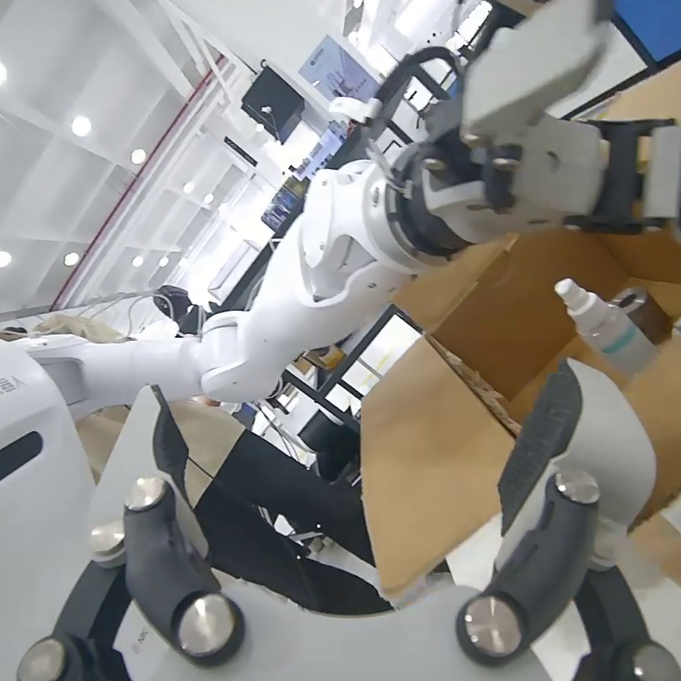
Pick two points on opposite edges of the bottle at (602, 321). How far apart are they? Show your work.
Physical size ≈ 4.0 cm
Edge pixels: (585, 342), (617, 306)
Size in the image = sqrt((617 - 585)^2 + (342 - 306)^2) = 48 px
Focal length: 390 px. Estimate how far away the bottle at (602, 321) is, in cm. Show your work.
Distance = focal length * physical size / size in the image = 390 * 4.0 / 48 = 32.5 cm
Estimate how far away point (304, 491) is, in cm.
107.5
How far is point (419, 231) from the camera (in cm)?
23.6
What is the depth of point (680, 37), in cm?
204.6
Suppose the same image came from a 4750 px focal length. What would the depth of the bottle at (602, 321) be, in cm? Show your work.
Distance = focal length * physical size / size in the image = 4750 * 4.0 / 48 = 395.8 cm
